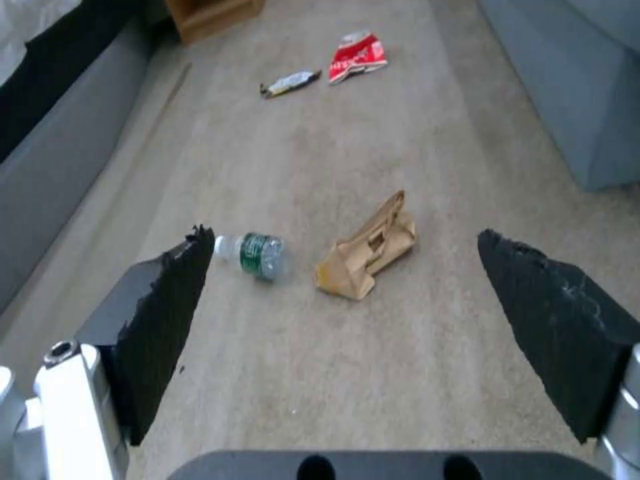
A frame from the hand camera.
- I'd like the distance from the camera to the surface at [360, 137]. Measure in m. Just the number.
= 0.759
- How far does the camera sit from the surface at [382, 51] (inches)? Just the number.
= 35.5
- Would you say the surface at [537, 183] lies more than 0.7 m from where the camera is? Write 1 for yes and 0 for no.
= 0
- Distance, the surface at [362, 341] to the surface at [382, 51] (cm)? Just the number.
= 66.7
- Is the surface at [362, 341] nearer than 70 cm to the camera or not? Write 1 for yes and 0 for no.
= 1
